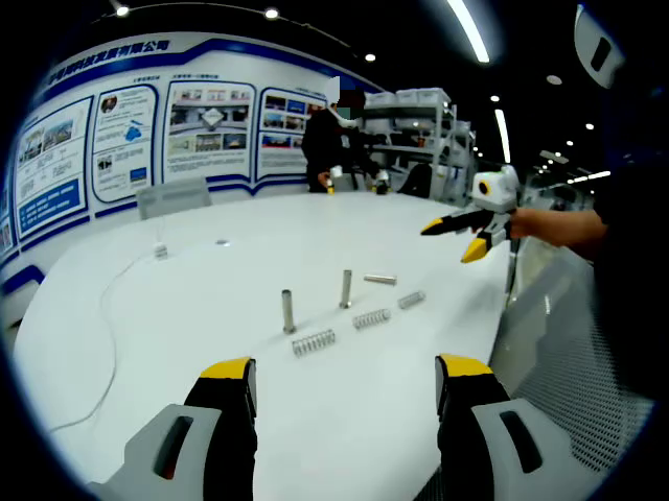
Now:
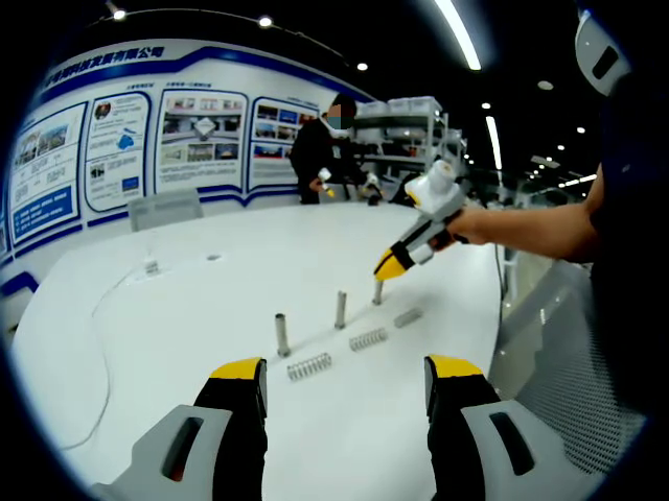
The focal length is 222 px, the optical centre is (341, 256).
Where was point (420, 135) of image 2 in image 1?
[429, 126]
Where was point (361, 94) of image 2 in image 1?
[369, 85]
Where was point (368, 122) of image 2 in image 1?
[376, 113]
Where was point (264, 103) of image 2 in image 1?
[272, 94]
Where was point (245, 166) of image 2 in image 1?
[253, 156]
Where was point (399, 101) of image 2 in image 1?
[408, 92]
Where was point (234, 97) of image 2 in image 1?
[242, 88]
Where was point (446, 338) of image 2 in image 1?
[450, 321]
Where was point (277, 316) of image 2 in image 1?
[284, 292]
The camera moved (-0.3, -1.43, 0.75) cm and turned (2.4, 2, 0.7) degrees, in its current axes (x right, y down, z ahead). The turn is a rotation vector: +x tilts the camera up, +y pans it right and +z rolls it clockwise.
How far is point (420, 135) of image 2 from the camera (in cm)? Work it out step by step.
Same point in image 1: (429, 126)
Lens distortion: too large to triangulate
Depth: about 258.7 cm
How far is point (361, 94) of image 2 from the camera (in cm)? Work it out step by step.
Same point in image 1: (369, 85)
Lens distortion: too large to triangulate
Depth: about 278.7 cm
